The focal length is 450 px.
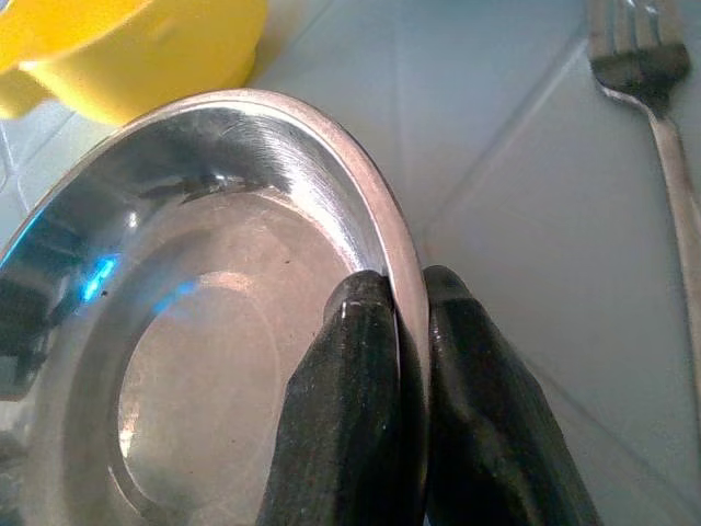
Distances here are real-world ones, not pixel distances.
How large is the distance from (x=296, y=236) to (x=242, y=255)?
0.02m

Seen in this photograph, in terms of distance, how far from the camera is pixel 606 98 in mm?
124

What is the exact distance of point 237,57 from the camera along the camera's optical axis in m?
0.15

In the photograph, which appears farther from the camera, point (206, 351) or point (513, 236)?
point (206, 351)

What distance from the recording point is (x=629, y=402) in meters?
0.09

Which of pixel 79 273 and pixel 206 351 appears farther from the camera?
pixel 79 273

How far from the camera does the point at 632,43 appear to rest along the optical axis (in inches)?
4.92

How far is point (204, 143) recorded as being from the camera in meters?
0.14

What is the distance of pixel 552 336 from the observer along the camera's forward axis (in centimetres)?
10.3

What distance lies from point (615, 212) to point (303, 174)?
0.08 metres

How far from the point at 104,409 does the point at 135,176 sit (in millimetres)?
81

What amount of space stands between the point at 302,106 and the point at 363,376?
75 millimetres

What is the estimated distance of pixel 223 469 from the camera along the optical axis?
4.72 inches

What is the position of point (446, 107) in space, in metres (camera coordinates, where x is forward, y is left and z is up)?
(0.140, -0.030, 0.047)

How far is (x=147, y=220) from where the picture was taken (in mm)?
167

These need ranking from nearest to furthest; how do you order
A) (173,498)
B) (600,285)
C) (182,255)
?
(600,285), (173,498), (182,255)

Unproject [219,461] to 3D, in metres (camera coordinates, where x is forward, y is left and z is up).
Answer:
(0.122, 0.037, -0.056)
